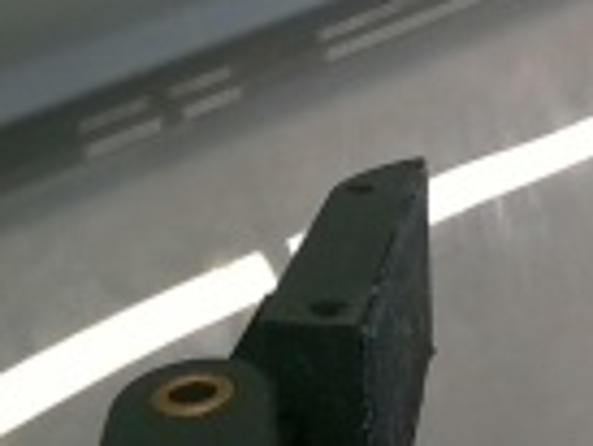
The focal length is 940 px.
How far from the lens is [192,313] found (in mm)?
152

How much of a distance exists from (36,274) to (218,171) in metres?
0.03

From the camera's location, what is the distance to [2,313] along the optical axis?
0.15 metres

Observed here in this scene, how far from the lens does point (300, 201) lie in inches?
6.29

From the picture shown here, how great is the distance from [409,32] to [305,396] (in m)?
0.11

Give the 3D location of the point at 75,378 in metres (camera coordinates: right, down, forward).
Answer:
(-0.031, 0.023, 0.147)

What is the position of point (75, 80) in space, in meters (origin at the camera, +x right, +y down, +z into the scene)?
(-0.035, -0.023, 0.166)

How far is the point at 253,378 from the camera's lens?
0.243ft

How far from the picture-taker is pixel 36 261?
15.3cm

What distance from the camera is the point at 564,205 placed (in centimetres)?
16.2

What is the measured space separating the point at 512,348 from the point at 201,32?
7.7cm

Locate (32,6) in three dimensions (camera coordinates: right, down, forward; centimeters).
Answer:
(-4.0, -3.4, 16.0)

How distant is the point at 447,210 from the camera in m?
0.16

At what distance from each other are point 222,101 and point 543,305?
6.4 centimetres

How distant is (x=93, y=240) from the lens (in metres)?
0.15

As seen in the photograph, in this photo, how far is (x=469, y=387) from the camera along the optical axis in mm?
148
